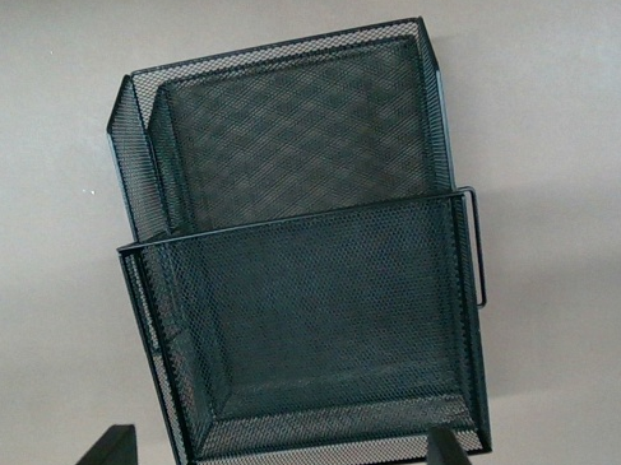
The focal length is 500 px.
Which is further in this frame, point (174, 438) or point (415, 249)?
point (415, 249)

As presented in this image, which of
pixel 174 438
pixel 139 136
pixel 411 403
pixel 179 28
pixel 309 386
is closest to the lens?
pixel 174 438

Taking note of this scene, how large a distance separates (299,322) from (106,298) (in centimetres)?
20.8

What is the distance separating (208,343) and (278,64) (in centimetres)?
28.0

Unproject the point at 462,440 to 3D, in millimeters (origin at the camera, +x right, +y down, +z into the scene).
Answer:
(123, 168, 386)

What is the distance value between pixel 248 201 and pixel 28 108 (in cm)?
23.8

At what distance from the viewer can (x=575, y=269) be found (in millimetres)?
479

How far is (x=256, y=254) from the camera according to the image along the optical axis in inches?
19.67

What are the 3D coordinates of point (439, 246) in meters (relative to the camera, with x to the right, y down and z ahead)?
(0.126, 0.014, 0.480)

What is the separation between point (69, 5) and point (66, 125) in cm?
11.1

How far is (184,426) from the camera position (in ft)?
1.304

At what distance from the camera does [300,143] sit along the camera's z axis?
19.03 inches

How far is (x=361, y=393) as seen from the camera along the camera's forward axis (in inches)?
19.27

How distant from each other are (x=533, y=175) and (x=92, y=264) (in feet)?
1.492

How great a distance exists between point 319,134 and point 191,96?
0.421 ft

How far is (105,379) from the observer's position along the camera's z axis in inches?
21.32

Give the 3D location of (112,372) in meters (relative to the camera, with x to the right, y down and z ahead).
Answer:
(-0.219, 0.155, 0.540)

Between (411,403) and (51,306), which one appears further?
(51,306)

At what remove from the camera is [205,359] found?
18.93 inches

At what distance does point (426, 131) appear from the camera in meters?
0.470

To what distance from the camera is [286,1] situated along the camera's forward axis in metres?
0.466

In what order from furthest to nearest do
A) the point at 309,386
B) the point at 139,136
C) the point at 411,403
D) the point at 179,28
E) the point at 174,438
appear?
the point at 309,386, the point at 179,28, the point at 411,403, the point at 139,136, the point at 174,438

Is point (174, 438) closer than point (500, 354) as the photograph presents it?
Yes
